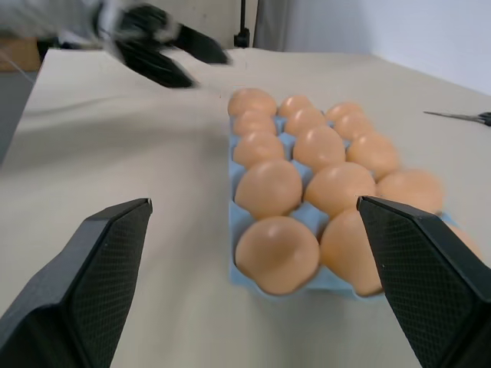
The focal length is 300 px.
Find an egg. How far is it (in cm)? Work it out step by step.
Location: (277, 252)
Edge pixels: (249, 227), (309, 279)
Apparent span = sqrt((309 - 249)^2 + (279 - 227)^2) = 79 px
Actual span ≈ 3.9 cm
Distance from the camera = focal length * actual span / apparent span = 300 * 3.9 / 79 = 14.8 cm
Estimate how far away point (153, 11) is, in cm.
26.4
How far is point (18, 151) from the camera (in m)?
0.302
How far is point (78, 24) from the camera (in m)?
0.276
